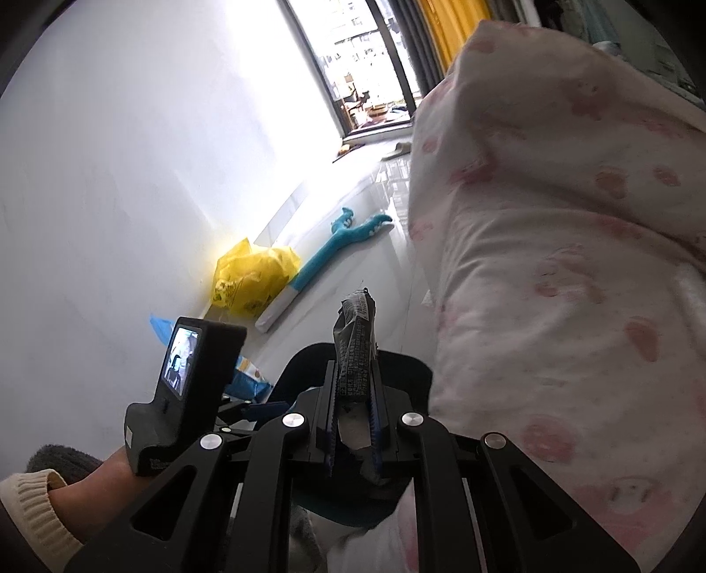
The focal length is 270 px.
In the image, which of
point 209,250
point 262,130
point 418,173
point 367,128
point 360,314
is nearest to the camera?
point 360,314

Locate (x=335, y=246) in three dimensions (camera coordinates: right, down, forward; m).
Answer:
(-0.068, -0.191, 1.004)

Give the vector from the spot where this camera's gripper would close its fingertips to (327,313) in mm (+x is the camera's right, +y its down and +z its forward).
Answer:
(-82, 13, 703)

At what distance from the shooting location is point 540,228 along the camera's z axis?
0.551ft

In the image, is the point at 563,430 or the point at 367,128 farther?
the point at 367,128

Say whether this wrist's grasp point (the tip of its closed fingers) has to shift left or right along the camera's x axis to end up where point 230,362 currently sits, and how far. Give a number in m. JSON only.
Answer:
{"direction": "left", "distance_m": 0.076}

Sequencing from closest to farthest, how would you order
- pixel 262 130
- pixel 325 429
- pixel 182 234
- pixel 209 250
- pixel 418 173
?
pixel 325 429
pixel 418 173
pixel 182 234
pixel 209 250
pixel 262 130

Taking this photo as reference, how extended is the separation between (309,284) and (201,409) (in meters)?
0.829

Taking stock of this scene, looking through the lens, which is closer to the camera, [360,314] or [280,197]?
[360,314]

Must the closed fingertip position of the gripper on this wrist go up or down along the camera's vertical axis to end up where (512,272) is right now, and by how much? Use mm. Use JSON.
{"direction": "up", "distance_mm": 54}

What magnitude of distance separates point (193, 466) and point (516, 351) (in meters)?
0.151

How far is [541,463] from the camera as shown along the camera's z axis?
80 mm

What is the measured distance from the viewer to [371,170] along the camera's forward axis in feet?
4.817

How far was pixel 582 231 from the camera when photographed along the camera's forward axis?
0.147 m

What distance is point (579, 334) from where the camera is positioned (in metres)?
0.107

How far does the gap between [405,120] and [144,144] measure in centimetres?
191.8

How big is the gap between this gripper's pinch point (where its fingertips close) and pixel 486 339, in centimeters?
8.0

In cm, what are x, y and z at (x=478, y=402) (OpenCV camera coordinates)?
(6.5, 5.5, 12.3)

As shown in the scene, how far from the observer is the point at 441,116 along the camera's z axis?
222 mm

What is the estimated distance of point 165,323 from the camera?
1.835 feet

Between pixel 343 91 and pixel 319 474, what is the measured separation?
257.8 centimetres

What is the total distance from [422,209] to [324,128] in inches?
73.13

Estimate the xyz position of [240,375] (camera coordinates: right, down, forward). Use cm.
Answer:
(-29.1, 20.1, 63.5)

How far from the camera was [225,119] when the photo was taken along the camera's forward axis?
36.26 inches

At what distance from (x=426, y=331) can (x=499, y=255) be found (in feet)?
1.658

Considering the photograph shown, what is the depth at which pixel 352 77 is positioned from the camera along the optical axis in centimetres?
210.3

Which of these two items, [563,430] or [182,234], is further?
[182,234]
